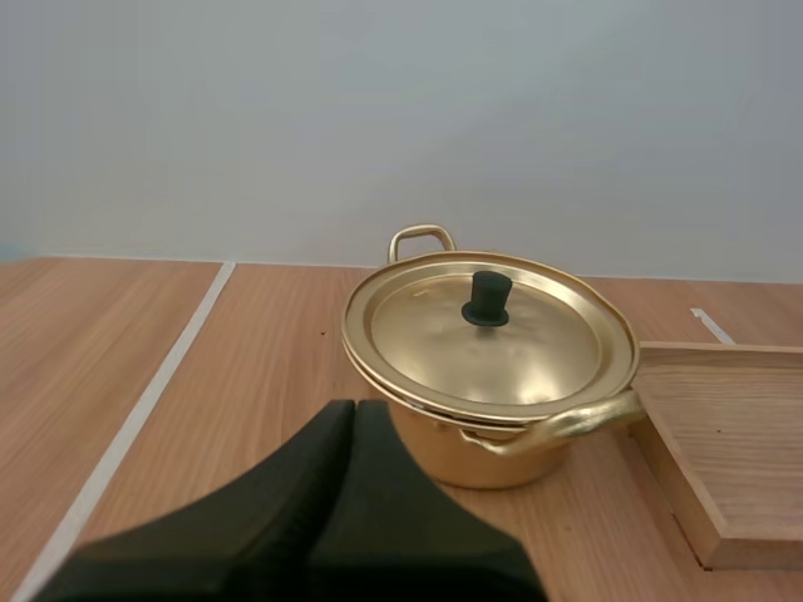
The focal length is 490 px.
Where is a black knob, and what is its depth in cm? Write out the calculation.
Pixel: (492, 287)
Edges: (483, 324), (489, 271)
Size in the image = √((489 − 483)² + (324 − 271)²) = 53 px
Physical size ≈ 3.0 cm
Distance from the camera = focal length × physical size / size in the image = 490 × 3.0 / 53 = 27.7 cm
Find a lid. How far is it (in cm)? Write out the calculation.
Pixel: (492, 337)
Edges: (355, 290), (623, 387)
Size in the image = √((623 − 355)² + (387 − 290)²) = 285 px
Physical size ≈ 16.3 cm
Distance from the camera = focal length × physical size / size in the image = 490 × 16.3 / 285 = 28.0 cm
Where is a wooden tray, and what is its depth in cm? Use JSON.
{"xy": [720, 439], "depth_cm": 30.2}
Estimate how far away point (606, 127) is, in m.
0.427
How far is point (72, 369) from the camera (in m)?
0.339
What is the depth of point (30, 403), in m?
0.309
